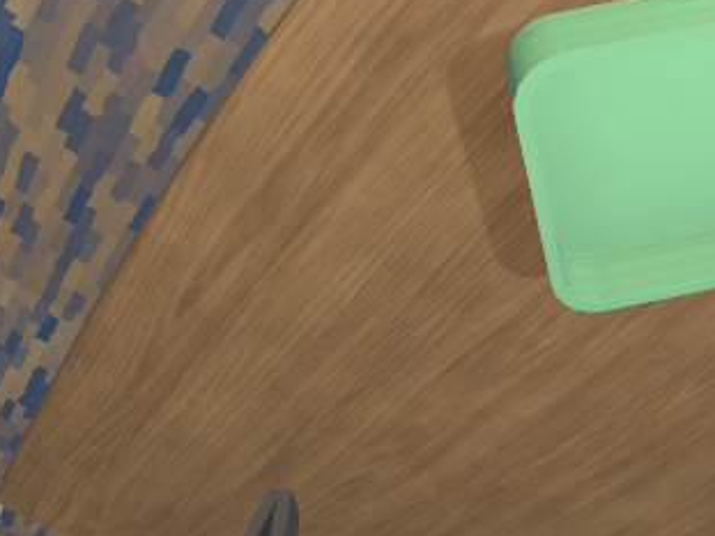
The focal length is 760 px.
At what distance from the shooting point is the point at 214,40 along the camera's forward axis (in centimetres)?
124.0

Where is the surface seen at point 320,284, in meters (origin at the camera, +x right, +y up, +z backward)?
(-0.020, -0.009, -0.416)

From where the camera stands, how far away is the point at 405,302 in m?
0.421

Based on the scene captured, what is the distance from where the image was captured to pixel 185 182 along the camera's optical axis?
37.8 cm

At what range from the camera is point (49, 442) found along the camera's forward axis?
54.6cm

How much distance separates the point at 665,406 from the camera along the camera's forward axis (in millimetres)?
469

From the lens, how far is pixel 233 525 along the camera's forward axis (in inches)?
23.67

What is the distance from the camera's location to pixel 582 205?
1.198 ft

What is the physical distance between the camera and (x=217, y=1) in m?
1.192

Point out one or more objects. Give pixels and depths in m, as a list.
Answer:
- tray (674, 141): 0.336 m
